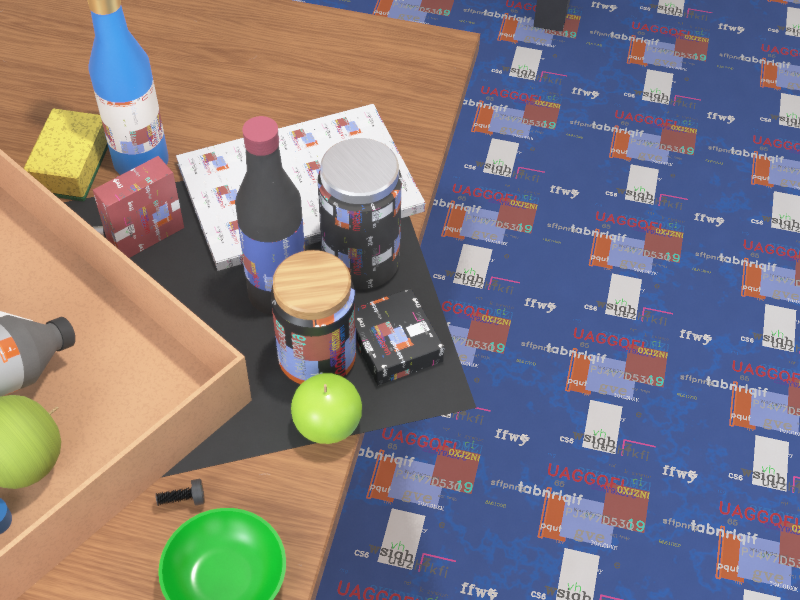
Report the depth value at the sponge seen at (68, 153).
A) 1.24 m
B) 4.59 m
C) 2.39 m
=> A)
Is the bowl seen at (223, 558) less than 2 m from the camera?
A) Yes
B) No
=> A)
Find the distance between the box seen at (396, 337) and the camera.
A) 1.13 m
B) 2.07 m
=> A)
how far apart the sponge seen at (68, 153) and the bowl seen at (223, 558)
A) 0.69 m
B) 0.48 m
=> B)
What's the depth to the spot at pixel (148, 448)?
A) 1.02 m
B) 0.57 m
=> A)
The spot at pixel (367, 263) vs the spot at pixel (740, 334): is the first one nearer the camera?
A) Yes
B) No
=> A)
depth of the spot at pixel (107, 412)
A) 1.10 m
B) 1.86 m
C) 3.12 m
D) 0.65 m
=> A)
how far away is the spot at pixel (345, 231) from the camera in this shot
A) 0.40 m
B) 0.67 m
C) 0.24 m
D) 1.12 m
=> D)
